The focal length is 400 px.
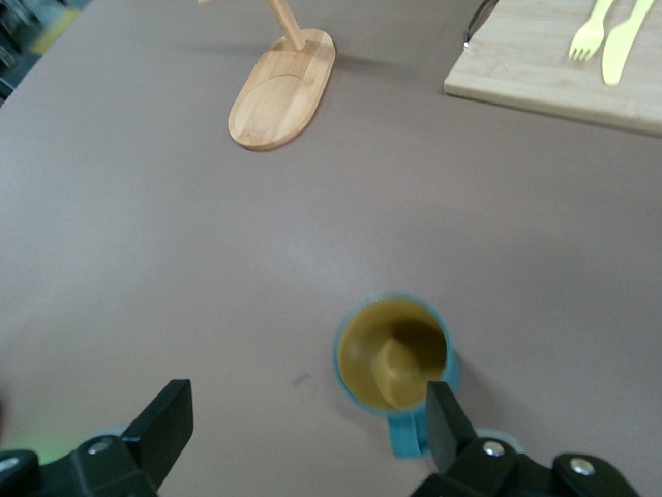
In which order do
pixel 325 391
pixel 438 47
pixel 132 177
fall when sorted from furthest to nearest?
pixel 132 177
pixel 438 47
pixel 325 391

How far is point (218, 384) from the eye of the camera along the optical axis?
421mm

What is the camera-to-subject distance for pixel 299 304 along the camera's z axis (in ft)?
1.396

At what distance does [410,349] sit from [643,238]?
0.218 meters

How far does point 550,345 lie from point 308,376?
0.710 ft

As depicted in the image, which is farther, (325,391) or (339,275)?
(339,275)

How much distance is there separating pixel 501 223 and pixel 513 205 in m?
0.022

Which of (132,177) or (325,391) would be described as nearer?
(325,391)

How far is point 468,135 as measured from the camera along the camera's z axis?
43.8cm

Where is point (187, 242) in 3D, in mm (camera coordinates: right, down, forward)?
(-192, -13, 524)

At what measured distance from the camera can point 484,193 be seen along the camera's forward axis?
1.320 ft

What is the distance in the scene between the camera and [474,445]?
10.7 cm

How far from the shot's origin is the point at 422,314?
30.6 centimetres

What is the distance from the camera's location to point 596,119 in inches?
15.15

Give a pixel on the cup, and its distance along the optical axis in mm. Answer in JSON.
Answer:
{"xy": [395, 357], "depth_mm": 364}

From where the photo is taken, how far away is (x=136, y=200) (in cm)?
60.0

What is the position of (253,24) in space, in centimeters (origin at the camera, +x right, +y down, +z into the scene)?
(-13.8, -39.4, 68.6)

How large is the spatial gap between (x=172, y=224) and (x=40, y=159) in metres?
0.418
